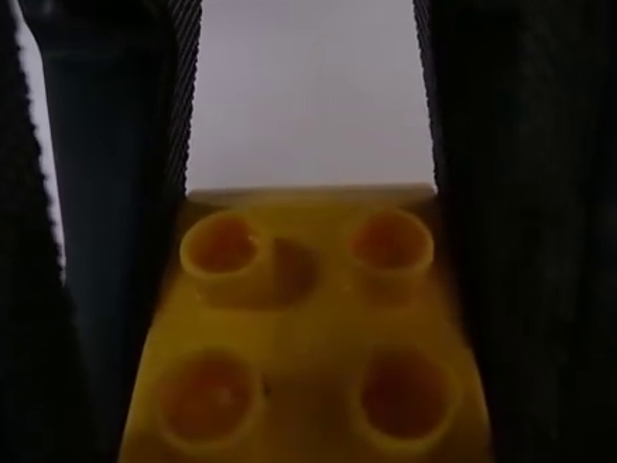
[request] Please report the up or down distance, in the wrist camera image, between the gripper's pointing line and the yellow block at 308,407.
[reply] Moving 3.5 cm up aligns it.
